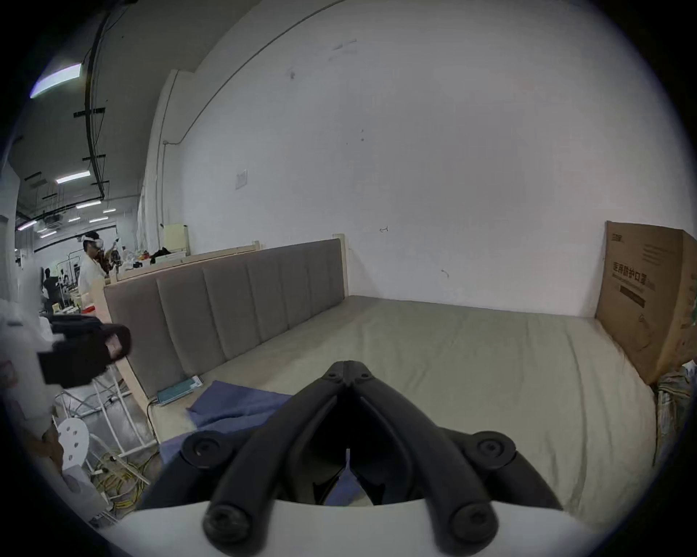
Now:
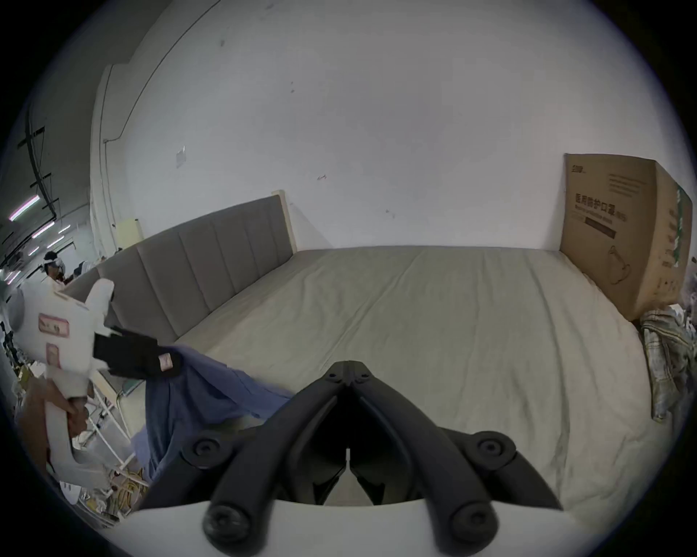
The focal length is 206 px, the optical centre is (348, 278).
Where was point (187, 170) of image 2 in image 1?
[245, 193]
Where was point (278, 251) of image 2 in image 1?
[332, 293]
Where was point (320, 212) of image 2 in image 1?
[376, 262]
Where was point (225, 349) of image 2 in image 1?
[280, 386]
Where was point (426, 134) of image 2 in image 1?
[486, 200]
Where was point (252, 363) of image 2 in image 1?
hidden
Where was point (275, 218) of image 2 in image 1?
[333, 260]
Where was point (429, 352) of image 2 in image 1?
[480, 412]
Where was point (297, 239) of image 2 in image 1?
[349, 284]
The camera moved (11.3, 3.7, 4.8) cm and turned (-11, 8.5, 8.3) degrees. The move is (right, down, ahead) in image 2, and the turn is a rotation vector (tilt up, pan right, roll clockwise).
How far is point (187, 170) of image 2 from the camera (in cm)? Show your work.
In image 1: (245, 193)
Lens distortion: too large to triangulate
Depth: about 129.0 cm
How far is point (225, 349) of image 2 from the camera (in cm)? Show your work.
In image 1: (280, 386)
Lens distortion: too large to triangulate
Depth: about 48.1 cm
